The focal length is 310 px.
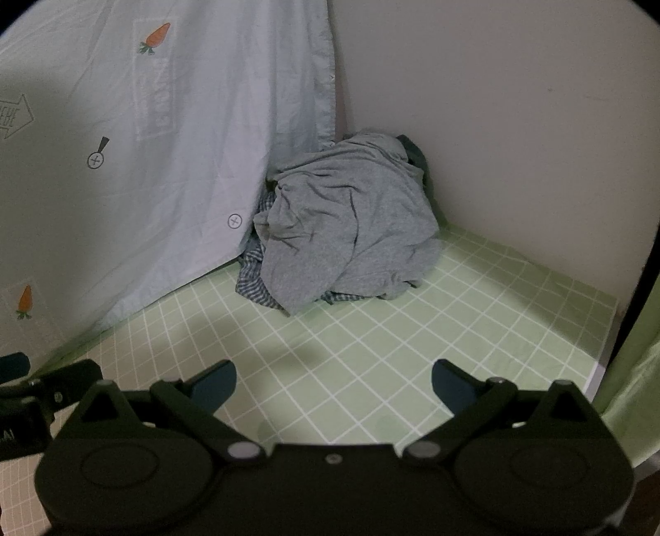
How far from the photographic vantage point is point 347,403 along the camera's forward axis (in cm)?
32.4

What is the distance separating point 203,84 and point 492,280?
1.974ft

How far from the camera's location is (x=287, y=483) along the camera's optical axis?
0.046m

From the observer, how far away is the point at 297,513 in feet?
0.126

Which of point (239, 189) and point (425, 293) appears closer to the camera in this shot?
point (425, 293)

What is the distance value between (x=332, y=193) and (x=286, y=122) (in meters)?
0.252

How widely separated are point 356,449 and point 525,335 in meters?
0.389

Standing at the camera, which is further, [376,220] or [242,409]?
[376,220]

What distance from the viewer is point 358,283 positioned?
450 mm

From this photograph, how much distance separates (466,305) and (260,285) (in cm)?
32.9

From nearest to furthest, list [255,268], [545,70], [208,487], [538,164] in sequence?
[208,487] → [545,70] → [538,164] → [255,268]

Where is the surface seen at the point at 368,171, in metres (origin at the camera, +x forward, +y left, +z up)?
(0.495, -0.056, 0.191)

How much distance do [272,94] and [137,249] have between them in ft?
1.253

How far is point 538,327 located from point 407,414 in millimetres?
227

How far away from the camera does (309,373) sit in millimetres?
368

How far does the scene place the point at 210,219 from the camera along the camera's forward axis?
53.6cm

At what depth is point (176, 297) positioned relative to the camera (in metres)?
0.547

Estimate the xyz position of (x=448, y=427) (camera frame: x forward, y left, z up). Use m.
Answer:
(0.063, -0.027, -0.034)

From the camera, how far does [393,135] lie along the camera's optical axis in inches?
23.13

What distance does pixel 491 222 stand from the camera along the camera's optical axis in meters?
0.506

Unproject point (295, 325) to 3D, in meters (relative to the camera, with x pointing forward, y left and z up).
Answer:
(0.440, 0.058, -0.060)

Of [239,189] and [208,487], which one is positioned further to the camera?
[239,189]

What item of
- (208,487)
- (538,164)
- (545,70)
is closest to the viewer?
(208,487)
